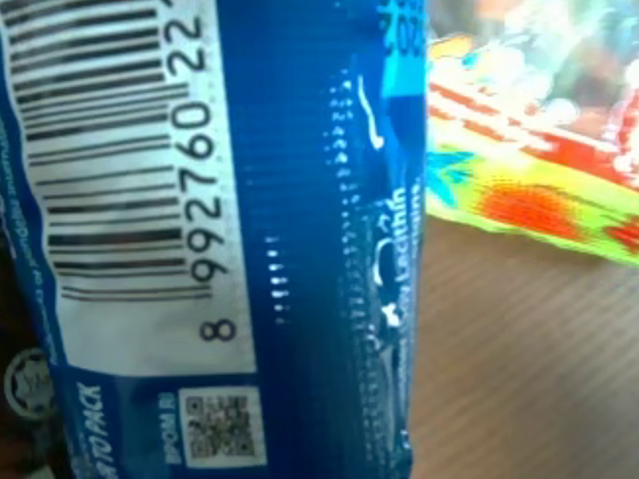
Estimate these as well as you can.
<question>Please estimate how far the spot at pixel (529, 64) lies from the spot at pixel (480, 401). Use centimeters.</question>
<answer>About 10.2 centimeters.</answer>
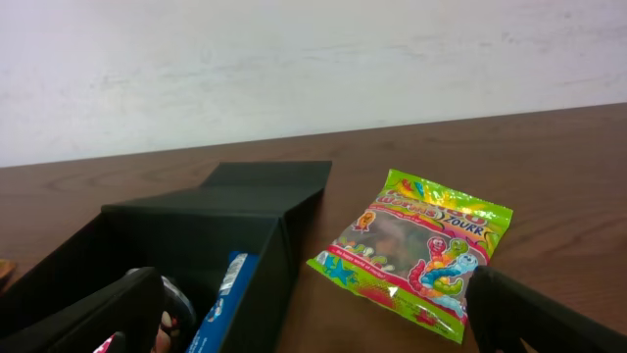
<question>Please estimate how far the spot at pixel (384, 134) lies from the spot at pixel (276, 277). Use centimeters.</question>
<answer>About 39.1 centimeters.</answer>
